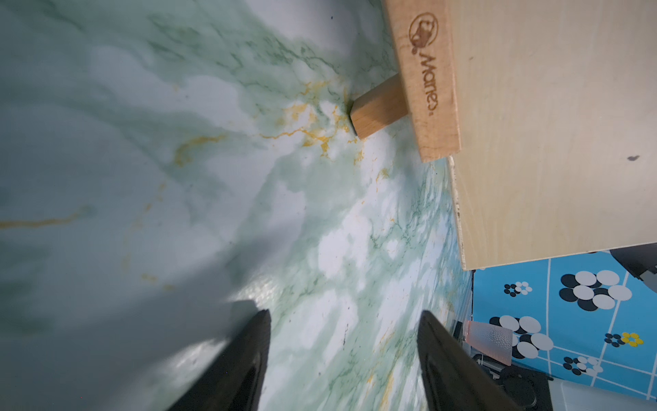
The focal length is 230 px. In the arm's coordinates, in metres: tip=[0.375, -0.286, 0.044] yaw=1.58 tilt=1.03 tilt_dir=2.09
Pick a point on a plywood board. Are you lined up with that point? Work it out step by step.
Plywood board: pixel (555, 164)
Where the gripper would land if lowered straight down: (296, 305)
Offset right in the image: about 0.111 m
Offset up in the image: about 0.065 m
Image right, in the arm's axes = (cos(yaw), sin(yaw)) = (cos(1.58), sin(1.58)) = (-0.009, 1.000)
Image up, in the arm's axes = (-sin(yaw), cos(yaw)) = (-1.000, -0.009)
Move = offset right * image right + offset up * image up = 0.111 * (-0.009, 1.000) + 0.065 * (-1.000, -0.009) = (-0.066, 0.110) m
Goal = tip + move = (0.375, -0.286) + (-0.066, 0.110) = (0.309, -0.176) m
Distance to move = sqrt((-0.066)^2 + 0.110^2) = 0.128 m
Lined up (within 0.02 m)? 0.128 >= 0.02, so no
